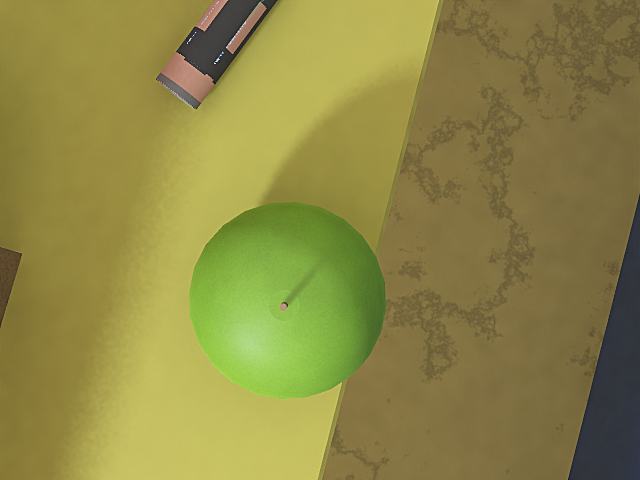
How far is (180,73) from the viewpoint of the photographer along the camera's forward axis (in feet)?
1.210

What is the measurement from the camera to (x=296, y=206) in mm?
341

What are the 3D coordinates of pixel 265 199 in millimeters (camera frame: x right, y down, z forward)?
(-23, -17, 389)

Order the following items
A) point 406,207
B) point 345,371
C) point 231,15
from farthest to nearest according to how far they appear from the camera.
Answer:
1. point 406,207
2. point 231,15
3. point 345,371

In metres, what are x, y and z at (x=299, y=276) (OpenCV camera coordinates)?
(-0.007, 0.013, 0.320)

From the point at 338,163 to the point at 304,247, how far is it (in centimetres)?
7.6

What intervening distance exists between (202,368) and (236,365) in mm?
64

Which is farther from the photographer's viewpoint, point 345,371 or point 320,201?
point 320,201

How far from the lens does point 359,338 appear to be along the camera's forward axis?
1.085 ft

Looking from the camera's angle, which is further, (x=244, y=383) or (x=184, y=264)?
(x=184, y=264)

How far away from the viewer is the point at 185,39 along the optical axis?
375mm

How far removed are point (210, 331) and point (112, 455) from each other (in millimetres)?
97

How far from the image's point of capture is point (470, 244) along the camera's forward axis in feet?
3.702

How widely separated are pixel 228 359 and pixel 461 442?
0.850 meters

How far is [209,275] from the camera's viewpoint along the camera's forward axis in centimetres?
33.0

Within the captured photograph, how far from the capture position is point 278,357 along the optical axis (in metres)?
0.322

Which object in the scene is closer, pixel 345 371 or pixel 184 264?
pixel 345 371

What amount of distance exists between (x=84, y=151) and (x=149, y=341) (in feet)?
0.284

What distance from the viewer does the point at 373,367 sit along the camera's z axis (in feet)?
3.698

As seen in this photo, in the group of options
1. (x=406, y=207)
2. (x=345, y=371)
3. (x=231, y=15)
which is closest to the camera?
(x=345, y=371)

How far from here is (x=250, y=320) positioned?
320 mm

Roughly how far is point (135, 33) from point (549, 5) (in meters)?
0.851

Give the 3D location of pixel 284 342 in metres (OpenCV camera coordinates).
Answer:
(-0.013, 0.036, 0.320)
